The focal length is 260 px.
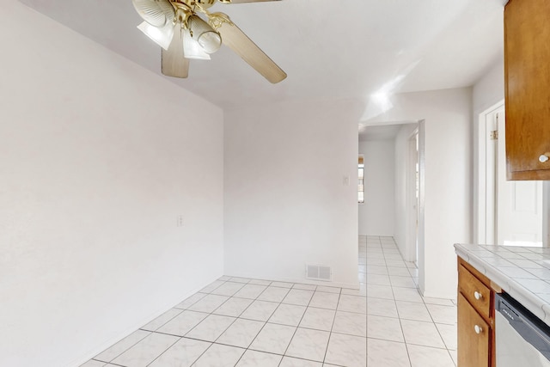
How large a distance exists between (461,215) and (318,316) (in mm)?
1895

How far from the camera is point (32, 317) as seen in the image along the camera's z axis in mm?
1589

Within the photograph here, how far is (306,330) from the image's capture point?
2295mm

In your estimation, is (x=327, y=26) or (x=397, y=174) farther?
(x=397, y=174)

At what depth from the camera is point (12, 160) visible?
151 cm

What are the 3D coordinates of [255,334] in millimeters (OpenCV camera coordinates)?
(-166, 1298, 2242)

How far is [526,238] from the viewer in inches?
90.7

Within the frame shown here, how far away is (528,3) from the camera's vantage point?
1.31 meters

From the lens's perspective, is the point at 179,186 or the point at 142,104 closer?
the point at 142,104

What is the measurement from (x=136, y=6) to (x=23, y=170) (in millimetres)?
1308

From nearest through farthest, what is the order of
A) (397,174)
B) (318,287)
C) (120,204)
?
(120,204) → (318,287) → (397,174)

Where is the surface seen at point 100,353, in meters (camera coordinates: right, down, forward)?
(-1.32, 1.28, 1.97)

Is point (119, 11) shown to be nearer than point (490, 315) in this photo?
No

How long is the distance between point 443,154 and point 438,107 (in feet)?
1.73

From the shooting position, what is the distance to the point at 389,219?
6.21 metres

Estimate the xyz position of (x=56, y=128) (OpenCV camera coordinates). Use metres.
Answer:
(-1.44, -0.36, 1.72)

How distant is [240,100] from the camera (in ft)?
10.9

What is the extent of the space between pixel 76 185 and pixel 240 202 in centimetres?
203

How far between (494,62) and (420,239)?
191cm

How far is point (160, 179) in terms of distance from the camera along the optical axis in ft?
8.48

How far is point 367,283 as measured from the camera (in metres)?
3.37

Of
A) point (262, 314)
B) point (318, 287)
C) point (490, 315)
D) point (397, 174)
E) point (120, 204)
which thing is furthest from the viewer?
point (397, 174)

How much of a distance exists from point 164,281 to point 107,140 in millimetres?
1463
